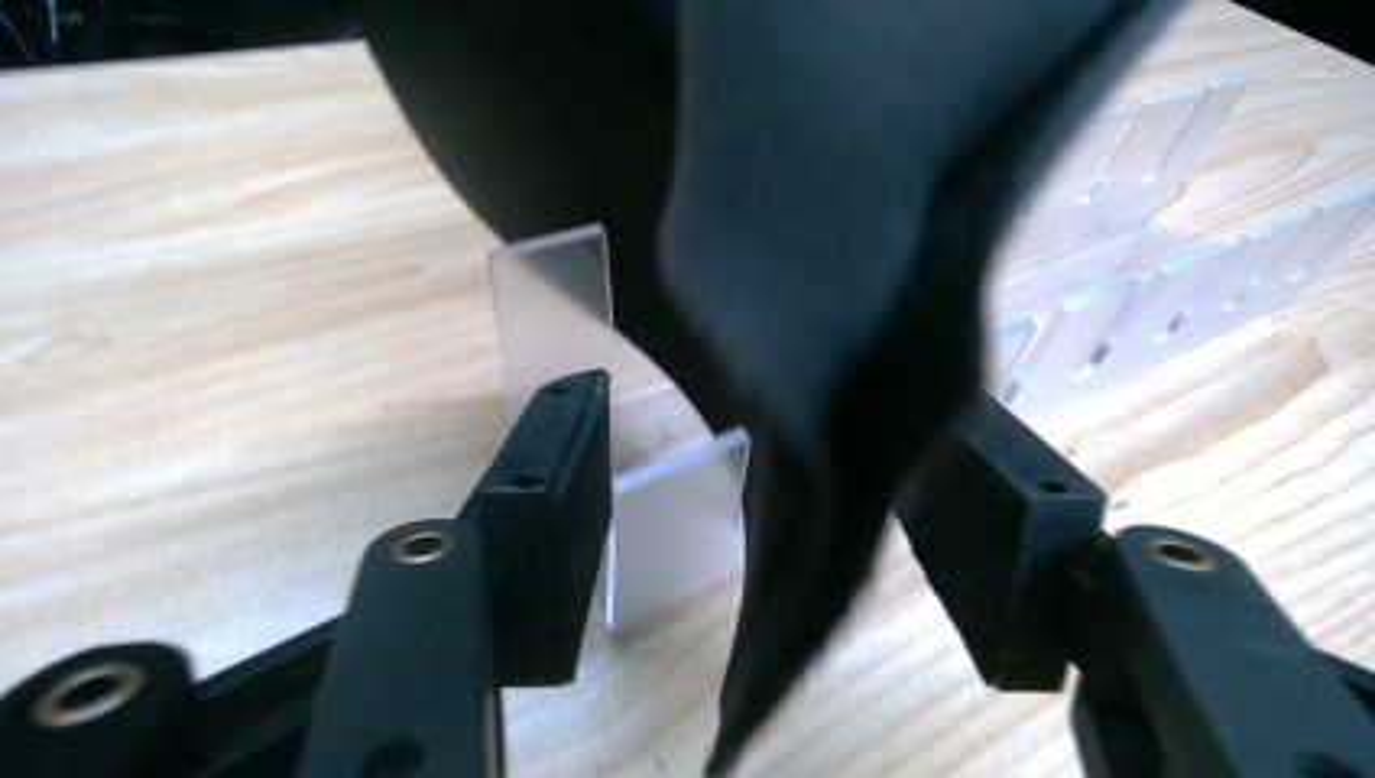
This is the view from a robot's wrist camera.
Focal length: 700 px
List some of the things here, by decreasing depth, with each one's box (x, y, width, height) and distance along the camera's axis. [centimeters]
clear acrylic stand: [986, 78, 389, 337]; 27.7 cm
clear acrylic stand: [490, 227, 259, 405]; 14.3 cm

